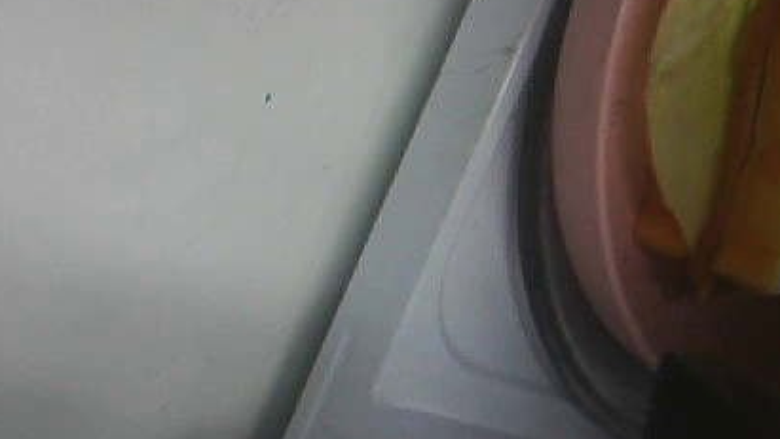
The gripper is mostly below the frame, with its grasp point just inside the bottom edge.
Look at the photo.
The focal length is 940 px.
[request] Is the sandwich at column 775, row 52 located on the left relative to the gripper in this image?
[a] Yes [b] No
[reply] [b] No
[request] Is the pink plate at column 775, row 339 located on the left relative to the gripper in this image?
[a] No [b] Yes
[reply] [a] No
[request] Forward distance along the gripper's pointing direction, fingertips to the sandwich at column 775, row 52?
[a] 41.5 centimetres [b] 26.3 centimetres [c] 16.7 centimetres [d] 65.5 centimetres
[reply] [c] 16.7 centimetres
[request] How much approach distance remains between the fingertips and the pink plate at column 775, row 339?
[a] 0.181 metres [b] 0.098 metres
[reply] [a] 0.181 metres
